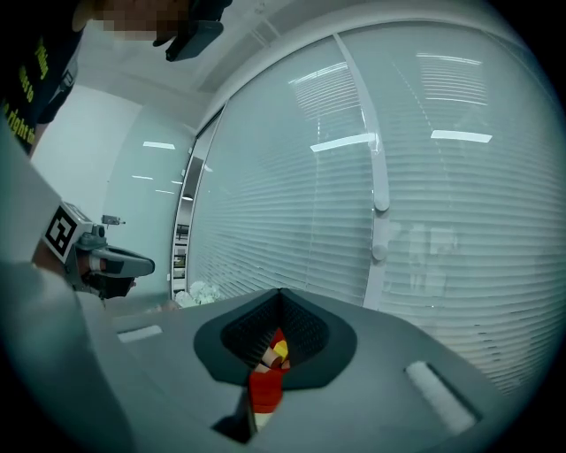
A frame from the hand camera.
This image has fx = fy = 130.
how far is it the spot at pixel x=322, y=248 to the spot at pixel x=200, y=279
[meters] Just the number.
0.77

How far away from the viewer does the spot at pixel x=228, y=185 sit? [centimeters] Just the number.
63

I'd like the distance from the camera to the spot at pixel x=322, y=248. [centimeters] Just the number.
32

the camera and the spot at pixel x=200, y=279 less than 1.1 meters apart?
yes

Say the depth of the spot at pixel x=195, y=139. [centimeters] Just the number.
151

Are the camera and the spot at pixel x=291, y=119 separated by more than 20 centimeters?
yes

